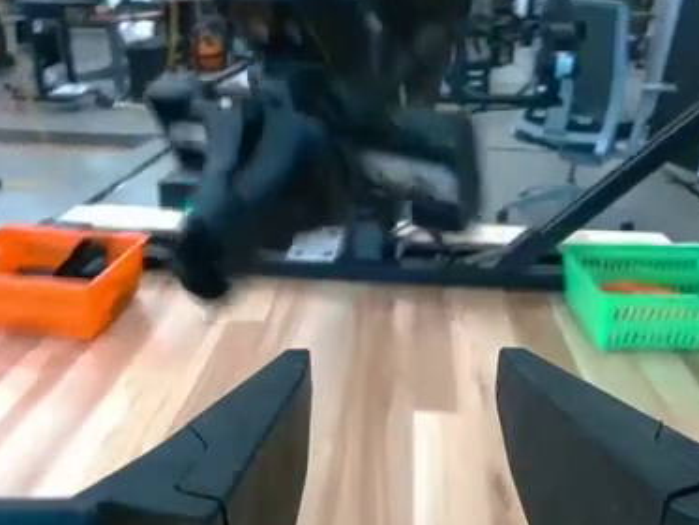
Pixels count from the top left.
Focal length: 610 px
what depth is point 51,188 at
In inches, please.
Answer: 144.9 inches.
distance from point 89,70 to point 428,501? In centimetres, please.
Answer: 552.9 centimetres.
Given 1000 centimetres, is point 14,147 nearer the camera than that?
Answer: Yes.
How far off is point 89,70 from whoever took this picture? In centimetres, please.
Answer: 510.6 centimetres.
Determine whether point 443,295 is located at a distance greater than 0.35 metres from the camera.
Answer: Yes.
